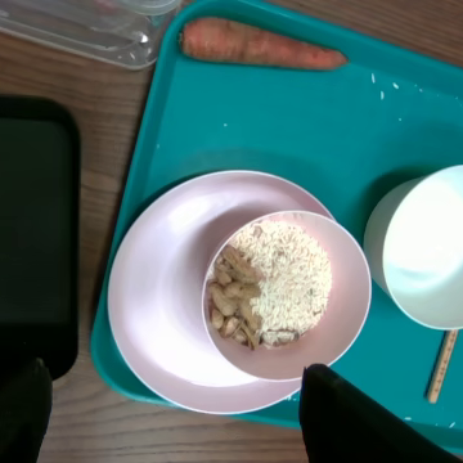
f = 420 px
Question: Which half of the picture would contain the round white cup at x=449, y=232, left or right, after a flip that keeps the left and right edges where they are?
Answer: right

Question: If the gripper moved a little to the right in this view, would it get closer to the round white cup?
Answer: yes

